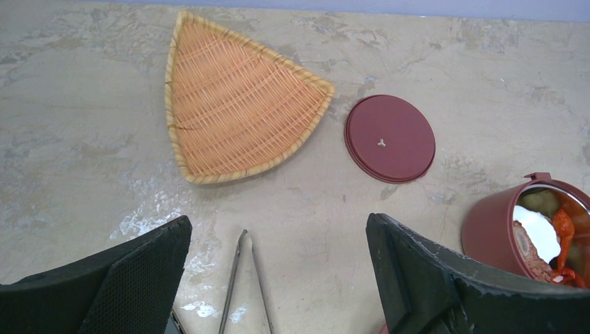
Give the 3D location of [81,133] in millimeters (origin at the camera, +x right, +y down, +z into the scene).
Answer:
(-276, -43, 376)

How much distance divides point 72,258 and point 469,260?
392 millimetres

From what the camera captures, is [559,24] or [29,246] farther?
[559,24]

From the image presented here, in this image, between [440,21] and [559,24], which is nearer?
[440,21]

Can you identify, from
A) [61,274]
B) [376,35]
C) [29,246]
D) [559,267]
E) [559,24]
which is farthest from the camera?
[559,24]

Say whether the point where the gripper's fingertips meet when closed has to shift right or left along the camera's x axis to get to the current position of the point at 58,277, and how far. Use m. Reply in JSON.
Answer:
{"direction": "left", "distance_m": 0.051}

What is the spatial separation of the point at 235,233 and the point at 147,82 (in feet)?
0.803

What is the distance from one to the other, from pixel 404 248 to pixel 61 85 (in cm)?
47.4

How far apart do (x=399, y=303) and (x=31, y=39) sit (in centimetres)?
54.9

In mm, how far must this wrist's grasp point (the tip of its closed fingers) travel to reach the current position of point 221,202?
249

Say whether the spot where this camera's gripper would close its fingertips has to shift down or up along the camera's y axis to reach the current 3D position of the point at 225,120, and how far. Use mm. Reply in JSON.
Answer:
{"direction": "up", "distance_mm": 89}

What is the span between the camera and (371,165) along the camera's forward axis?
0.423m

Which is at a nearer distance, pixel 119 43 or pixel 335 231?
pixel 335 231

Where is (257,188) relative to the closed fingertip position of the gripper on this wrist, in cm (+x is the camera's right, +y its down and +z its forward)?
(-4.6, 0.3, 24.5)

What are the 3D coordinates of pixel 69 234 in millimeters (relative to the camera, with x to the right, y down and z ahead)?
(-260, 75, 337)

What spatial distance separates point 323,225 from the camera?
39.3cm

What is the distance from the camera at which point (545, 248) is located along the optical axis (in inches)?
14.41

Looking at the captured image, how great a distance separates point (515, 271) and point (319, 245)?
221 mm

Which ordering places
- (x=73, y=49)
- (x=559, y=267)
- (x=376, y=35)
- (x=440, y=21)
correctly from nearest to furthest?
(x=559, y=267) → (x=73, y=49) → (x=376, y=35) → (x=440, y=21)

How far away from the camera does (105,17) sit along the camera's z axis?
439 mm

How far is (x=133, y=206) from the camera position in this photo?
0.359 m

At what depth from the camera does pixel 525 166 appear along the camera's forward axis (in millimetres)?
486

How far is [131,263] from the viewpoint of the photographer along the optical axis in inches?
3.44

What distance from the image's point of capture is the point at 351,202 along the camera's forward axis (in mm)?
411

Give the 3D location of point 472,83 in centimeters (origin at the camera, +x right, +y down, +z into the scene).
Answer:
(30.6, -14.9, 52.6)

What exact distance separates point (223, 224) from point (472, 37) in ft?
1.847

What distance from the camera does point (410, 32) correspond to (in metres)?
0.541
